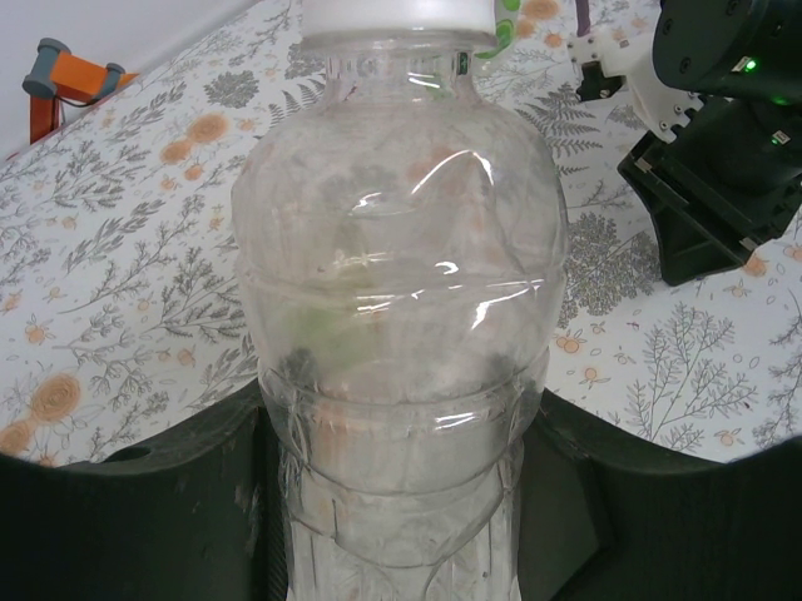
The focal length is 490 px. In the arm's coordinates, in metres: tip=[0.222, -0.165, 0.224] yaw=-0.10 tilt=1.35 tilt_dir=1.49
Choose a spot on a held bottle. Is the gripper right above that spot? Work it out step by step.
Held bottle: at (396, 313)
Going straight down, the gripper lands at: (400, 363)
Error right in the image ≈ 0.008 m
Error up in the image ≈ -0.018 m, after correcting for the viewing angle (in raw pixels, the point is above the landing spot)
Image right, in the arm's axes = (cos(yaw), sin(yaw)) = (cos(-0.10), sin(-0.10)) = (0.995, -0.100)
Image up, in the arm's axes = (-sin(yaw), cos(yaw)) = (0.100, 0.995)
Move = error right × image right + error up × image up = 0.008 × (0.995, -0.100) + (-0.018) × (0.100, 0.995) = (0.006, -0.019) m
New position = tip + move = (0.222, -0.165) + (0.006, -0.019) = (0.228, -0.184) m
Length of the move = √(0.006² + (-0.019)²) = 0.01992 m
Lined up (within 0.02 m)? 0.01992 < 0.02, so yes
